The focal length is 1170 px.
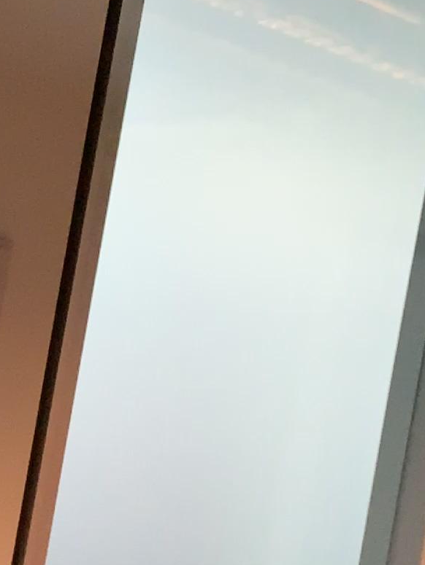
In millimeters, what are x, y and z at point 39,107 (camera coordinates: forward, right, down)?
(902, -133, -134)

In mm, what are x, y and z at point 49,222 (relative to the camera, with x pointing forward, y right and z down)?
(910, -127, -47)

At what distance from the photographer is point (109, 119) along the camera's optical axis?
95 centimetres

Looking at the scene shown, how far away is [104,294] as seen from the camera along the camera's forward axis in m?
2.44

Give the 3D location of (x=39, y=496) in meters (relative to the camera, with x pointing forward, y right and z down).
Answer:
(0.91, -0.14, 0.17)

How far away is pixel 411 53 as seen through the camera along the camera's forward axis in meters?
1.29

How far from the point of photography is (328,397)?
1.22 m

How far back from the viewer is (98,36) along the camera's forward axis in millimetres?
932

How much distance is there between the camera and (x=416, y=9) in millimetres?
1281

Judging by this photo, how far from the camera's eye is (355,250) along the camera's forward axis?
126 cm

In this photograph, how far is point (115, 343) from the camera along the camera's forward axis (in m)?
2.47

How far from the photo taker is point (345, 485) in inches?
47.6
